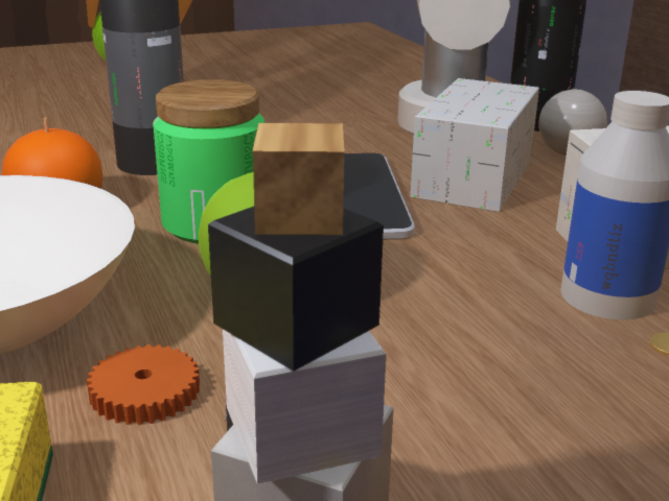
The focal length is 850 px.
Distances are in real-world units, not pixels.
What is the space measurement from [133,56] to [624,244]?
38.8 cm

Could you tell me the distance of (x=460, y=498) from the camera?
359 millimetres

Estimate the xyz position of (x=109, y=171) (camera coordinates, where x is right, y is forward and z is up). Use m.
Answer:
(-0.185, 0.697, 0.065)

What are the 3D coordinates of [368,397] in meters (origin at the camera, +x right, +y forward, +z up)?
(0.012, 0.288, -0.050)

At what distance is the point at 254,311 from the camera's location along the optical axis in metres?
0.273

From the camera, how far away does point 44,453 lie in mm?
360

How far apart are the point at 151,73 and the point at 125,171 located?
87 mm

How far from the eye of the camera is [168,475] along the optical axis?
0.368 m

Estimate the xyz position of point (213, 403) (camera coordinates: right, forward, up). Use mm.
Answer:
(-59, 415, -75)

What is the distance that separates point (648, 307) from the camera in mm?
495

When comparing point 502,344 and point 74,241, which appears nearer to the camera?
point 502,344

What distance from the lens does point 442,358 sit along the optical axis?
0.454 meters

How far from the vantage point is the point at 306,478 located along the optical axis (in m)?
0.293

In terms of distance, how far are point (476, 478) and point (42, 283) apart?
0.949 ft

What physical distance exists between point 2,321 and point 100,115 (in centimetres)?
47.5

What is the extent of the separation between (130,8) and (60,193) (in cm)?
17.5

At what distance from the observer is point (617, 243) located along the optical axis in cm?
47.4

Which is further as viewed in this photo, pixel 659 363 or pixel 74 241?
pixel 74 241

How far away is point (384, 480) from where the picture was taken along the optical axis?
1.110 feet

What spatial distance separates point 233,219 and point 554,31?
57.0 cm
